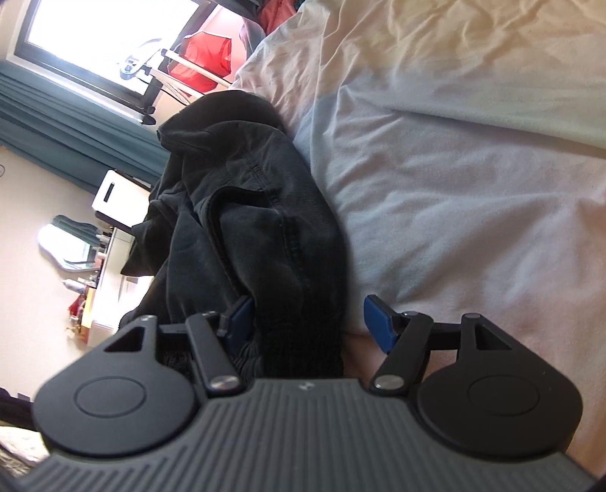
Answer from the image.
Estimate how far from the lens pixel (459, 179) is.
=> 151 mm.
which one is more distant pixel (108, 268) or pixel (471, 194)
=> Pixel (108, 268).
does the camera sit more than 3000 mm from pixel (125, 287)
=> No.
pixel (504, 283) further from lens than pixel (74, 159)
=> No.
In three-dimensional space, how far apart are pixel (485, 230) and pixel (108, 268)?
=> 1731 mm.
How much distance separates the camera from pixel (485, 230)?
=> 127 mm.
